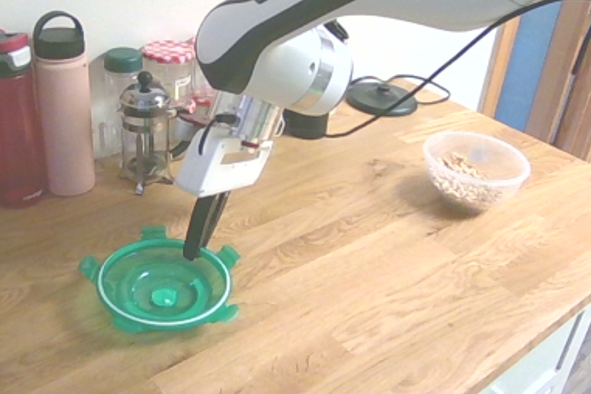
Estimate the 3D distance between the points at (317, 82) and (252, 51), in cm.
9.3
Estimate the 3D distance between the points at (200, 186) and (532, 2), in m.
0.387
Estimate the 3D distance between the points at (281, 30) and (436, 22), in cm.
13.8
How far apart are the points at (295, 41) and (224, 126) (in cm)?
14.8
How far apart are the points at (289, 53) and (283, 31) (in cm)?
6.0
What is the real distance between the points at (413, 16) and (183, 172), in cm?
31.4
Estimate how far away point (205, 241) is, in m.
0.802
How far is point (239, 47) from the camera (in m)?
0.596
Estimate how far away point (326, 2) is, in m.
0.529
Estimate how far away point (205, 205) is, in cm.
76.3
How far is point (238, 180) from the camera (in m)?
0.793
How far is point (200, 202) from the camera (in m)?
0.766
